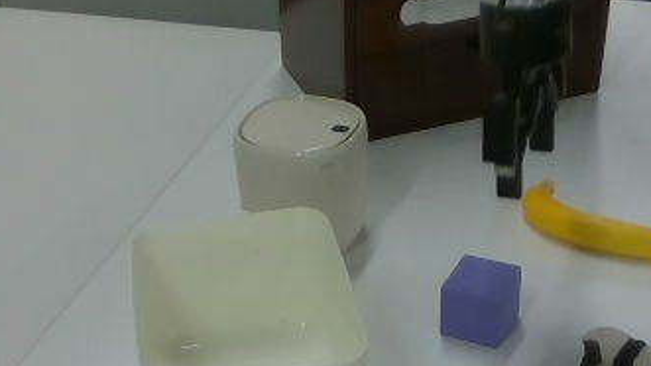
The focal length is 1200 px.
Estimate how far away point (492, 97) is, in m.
0.98
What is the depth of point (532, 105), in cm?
100.5
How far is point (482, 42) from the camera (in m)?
1.00
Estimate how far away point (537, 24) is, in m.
0.96
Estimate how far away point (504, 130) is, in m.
0.98
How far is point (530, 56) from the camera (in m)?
0.97
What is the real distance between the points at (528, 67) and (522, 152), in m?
0.07
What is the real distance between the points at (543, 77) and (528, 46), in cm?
6.3
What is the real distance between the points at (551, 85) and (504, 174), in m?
0.09
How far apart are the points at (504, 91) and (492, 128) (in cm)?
3.4
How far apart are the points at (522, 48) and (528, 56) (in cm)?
0.8
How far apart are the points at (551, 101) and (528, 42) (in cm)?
10.2
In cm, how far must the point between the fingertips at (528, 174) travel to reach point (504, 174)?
6.1
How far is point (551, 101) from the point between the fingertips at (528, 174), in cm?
6.7
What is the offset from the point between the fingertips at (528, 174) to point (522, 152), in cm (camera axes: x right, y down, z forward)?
-2.0, -1.1, -6.6
